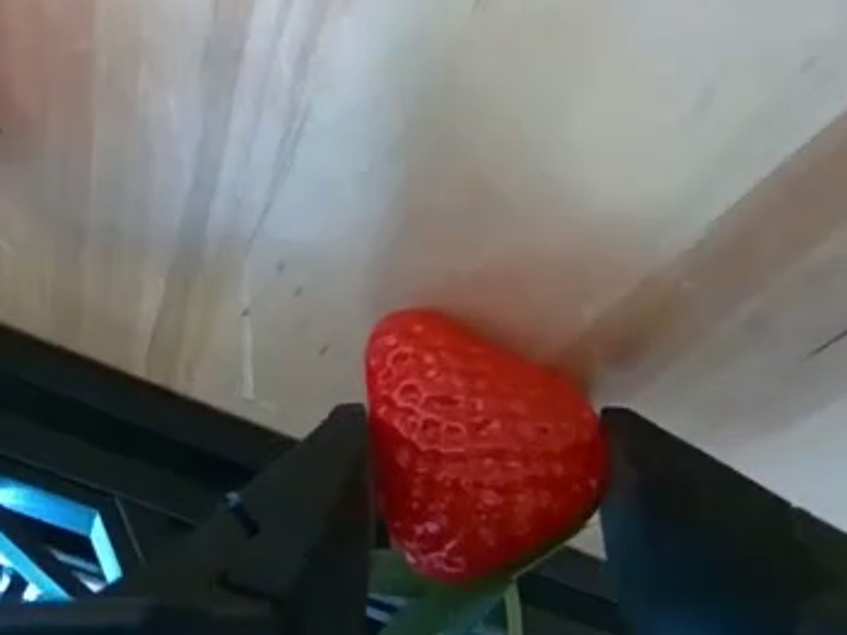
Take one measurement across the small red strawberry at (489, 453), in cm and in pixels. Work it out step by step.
Physical span ≈ 3.0 cm
Endpoints: (478, 333), (500, 573)
Span in the image = √((500 - 478)² + (573 - 333)²) = 241 px
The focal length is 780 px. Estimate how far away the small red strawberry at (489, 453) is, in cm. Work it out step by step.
Distance = focal length × physical span / span in the image = 780 × 3.0 / 241 = 9.7 cm
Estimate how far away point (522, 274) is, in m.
0.100
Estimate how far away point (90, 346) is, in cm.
13.5
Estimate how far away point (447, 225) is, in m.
0.096
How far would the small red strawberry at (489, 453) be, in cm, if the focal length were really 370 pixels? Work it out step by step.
Distance = focal length × physical span / span in the image = 370 × 3.0 / 241 = 4.6 cm
